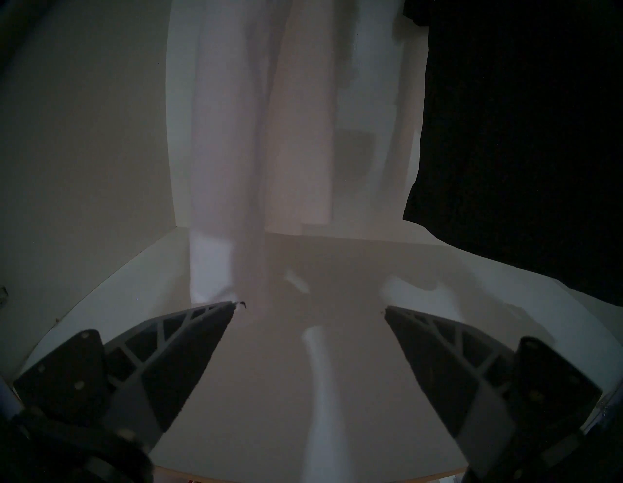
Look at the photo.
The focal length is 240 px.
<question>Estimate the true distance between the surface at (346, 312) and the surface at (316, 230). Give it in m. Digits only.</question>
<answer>0.297</answer>
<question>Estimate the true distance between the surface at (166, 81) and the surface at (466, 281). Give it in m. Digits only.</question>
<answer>0.824</answer>
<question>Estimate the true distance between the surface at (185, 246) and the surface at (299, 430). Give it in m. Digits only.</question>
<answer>0.485</answer>
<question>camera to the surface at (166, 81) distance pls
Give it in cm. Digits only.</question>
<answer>47.9</answer>
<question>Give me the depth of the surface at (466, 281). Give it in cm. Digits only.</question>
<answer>48.9</answer>
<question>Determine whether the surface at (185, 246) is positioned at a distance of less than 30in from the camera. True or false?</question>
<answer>True</answer>
